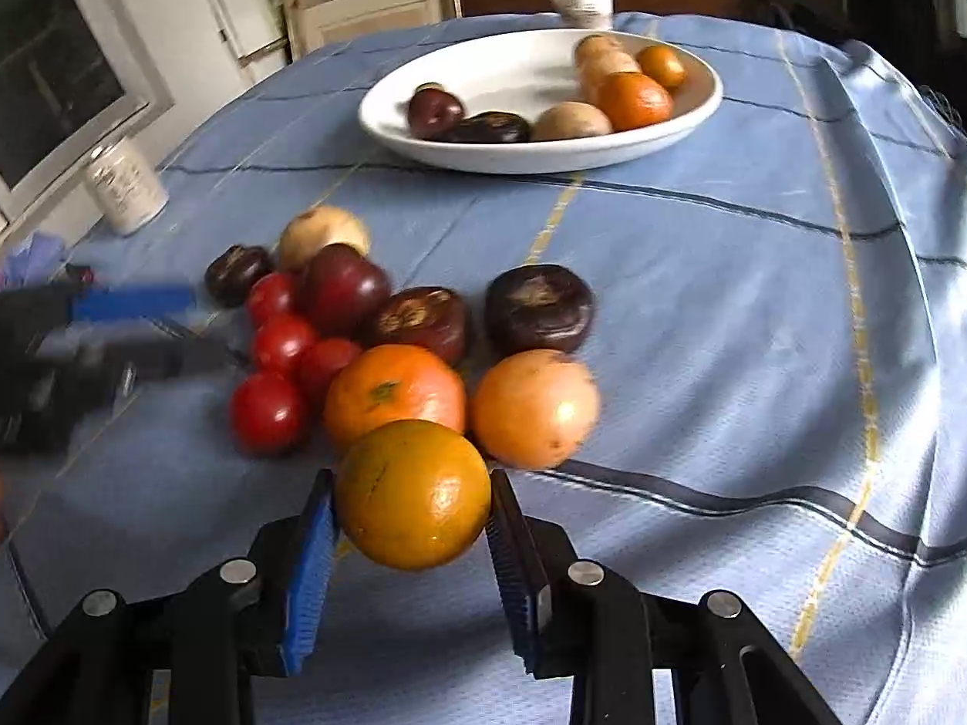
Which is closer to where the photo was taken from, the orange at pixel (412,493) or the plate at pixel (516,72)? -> the orange
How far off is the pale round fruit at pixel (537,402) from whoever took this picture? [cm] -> 13.5 centimeters
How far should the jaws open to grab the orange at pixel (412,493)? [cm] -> 3.5 centimeters
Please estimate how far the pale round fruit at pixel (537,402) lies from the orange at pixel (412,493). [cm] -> 5.4 centimeters
